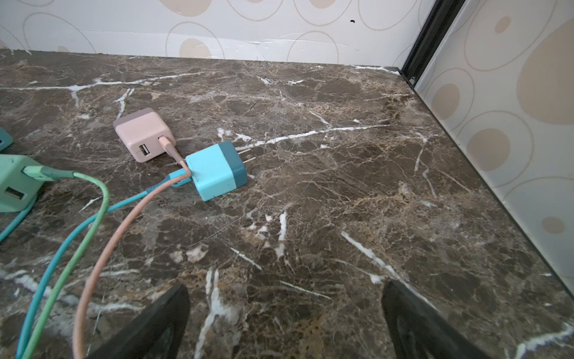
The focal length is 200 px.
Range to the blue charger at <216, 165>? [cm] 18.0 centimeters
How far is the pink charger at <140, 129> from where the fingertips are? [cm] 20.1 centimeters
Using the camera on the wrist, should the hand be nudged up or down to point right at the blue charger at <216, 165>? up
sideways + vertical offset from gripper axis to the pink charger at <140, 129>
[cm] 14.2 centimeters to the left, 3.8 centimeters up
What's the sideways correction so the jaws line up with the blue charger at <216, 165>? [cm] 6.1 centimeters to the left
